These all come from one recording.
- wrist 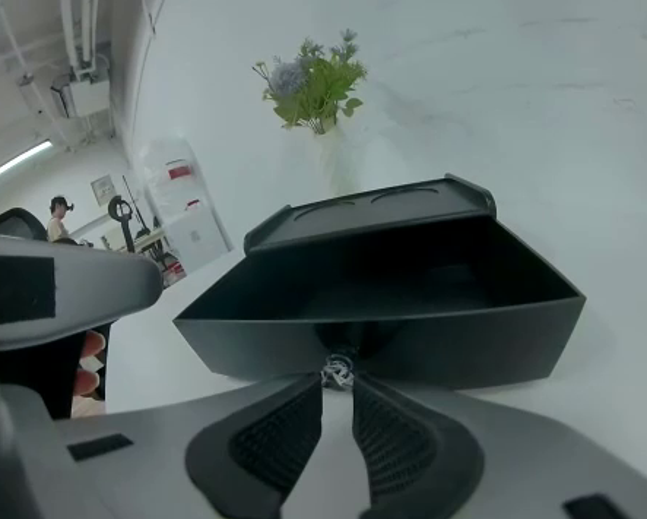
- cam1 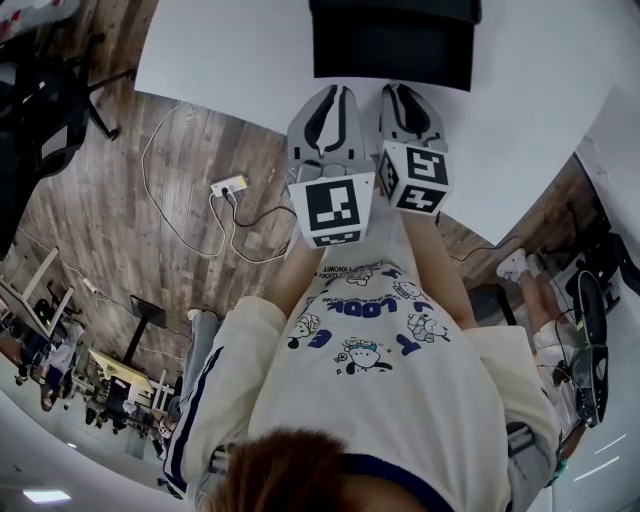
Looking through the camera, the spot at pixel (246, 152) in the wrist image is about 31.0in away.
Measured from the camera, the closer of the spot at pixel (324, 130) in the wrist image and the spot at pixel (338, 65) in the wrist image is the spot at pixel (338, 65) in the wrist image.
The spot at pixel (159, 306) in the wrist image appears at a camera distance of 14.0in.
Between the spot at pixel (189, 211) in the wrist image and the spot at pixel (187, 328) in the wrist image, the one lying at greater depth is the spot at pixel (189, 211) in the wrist image.
